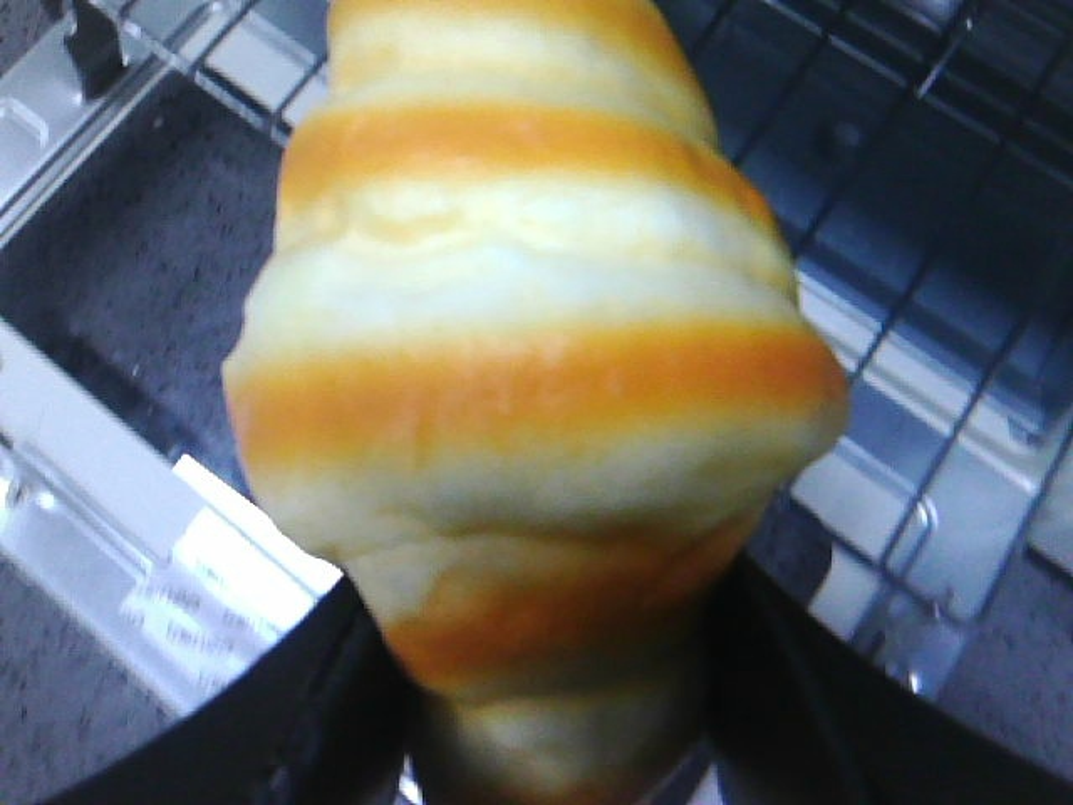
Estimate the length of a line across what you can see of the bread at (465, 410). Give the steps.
Physical span ≈ 6.8 cm
Endpoints: (274, 517), (779, 238)
Span in pixels = √((779 - 274)² + (517 - 238)²) = 577 px
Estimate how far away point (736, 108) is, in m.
0.25
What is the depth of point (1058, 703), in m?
0.23
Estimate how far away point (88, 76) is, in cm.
23.0
